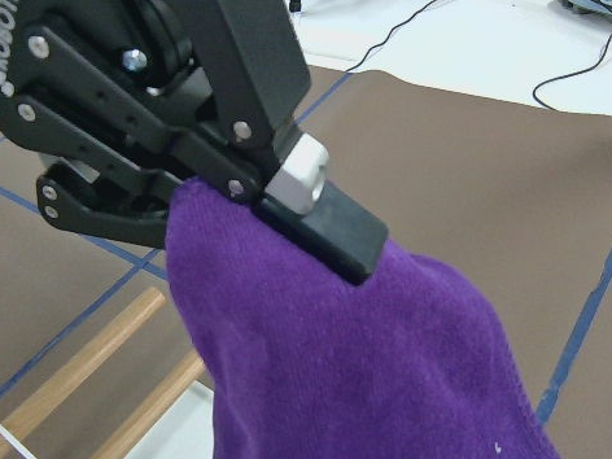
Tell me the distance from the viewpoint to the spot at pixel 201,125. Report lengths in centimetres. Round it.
15 cm.

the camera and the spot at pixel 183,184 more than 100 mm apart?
Yes.

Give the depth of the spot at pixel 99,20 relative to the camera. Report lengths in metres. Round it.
0.15 m.

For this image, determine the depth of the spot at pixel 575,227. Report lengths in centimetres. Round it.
55 cm.

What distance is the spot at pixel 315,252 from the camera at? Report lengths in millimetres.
156 mm.

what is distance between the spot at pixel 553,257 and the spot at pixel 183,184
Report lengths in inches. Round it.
18 in.

